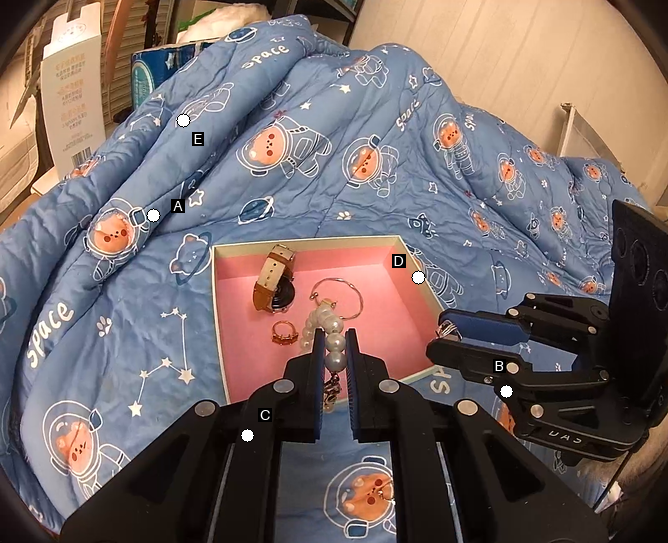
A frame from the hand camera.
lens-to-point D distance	256 mm
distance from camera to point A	210 mm
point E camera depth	212 mm
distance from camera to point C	56 mm
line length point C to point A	242 mm
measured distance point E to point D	307 mm
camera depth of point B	93 mm
